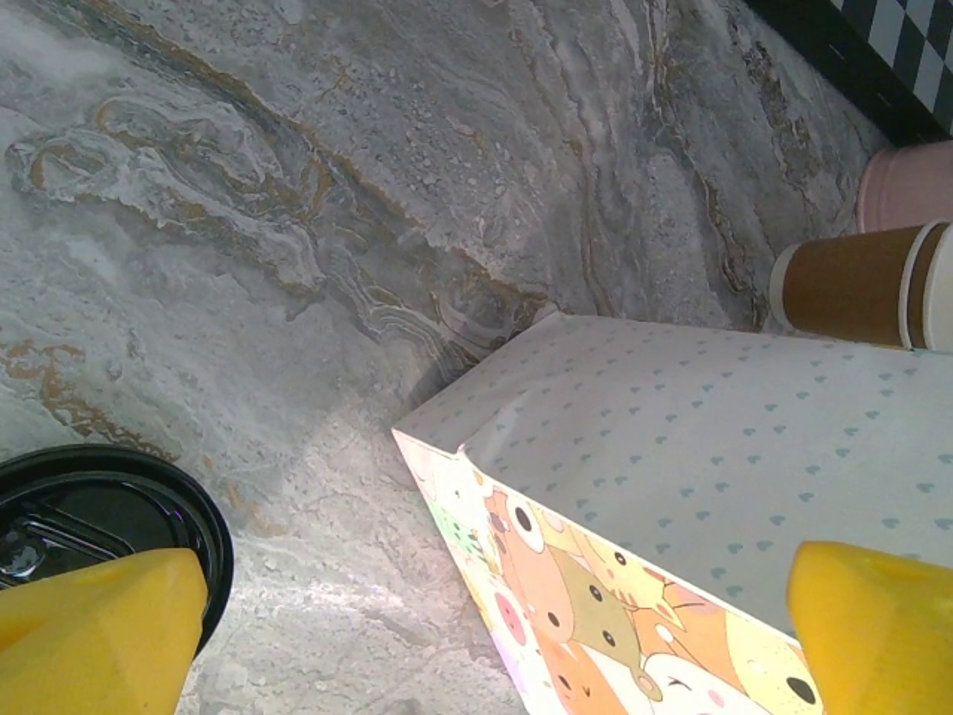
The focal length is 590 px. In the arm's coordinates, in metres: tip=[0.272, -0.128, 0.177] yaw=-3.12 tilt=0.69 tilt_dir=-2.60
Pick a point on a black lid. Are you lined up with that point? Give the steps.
Black lid: at (84, 505)
Going straight down, the gripper lands at: (245, 405)
Error right in the image ≈ -0.055 m
Error up in the image ≈ -0.026 m
Image right, in the arm's axes = (cos(yaw), sin(yaw)) = (cos(-3.12), sin(-3.12)) = (-1.000, -0.022)
Image up, in the arm's axes = (-sin(yaw), cos(yaw)) = (0.022, -1.000)
Move = error right · image right + error up · image up = -0.055 · (-1.000, -0.022) + (-0.026) · (0.022, -1.000) = (0.054, 0.027) m
Goal = tip + move = (0.272, -0.128) + (0.054, 0.027) = (0.326, -0.101) m
Distance to move = √(0.054² + 0.027²) = 0.060 m
Lined up (within 0.02 m)? 0.060 ≥ 0.02, so no
